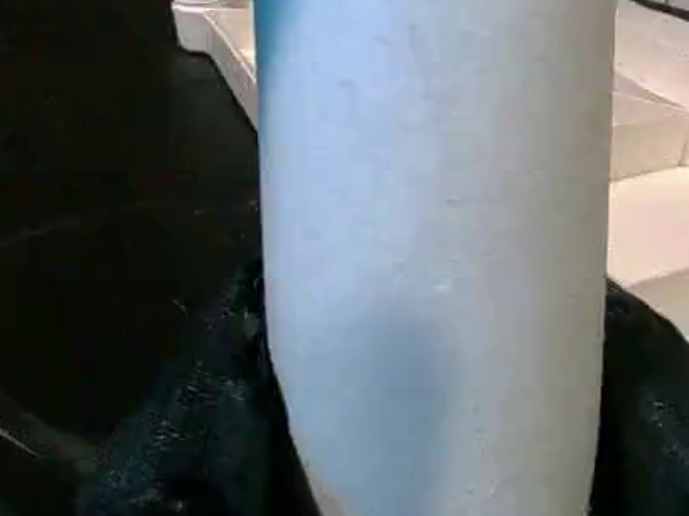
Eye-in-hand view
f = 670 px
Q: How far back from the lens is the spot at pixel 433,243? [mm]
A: 63
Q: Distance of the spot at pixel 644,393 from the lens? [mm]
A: 73
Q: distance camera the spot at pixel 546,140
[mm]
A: 63
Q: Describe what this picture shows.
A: A close-up of a pale, bluish-white, column-like object with a soft shadow near its lower part, with dark material on both sides and light-coloured surfaces in the background.
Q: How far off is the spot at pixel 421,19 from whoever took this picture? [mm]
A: 58
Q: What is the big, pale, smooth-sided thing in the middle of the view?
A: It is a pale, roughly cylindrical object, but it is too close up to say exactly what it is.
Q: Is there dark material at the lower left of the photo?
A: Yes, there is dark material at the lower left.
